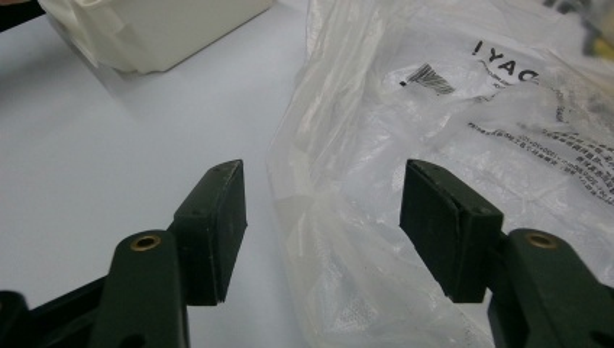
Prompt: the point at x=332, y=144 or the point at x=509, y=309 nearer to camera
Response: The point at x=509, y=309

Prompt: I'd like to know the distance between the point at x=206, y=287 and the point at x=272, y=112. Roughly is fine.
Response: About 0.20 m

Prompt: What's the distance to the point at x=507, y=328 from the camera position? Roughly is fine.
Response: About 0.07 m

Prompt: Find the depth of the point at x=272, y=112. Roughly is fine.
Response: About 0.25 m

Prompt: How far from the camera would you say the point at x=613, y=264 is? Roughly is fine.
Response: About 0.15 m

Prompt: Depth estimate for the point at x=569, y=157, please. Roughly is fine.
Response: About 0.18 m

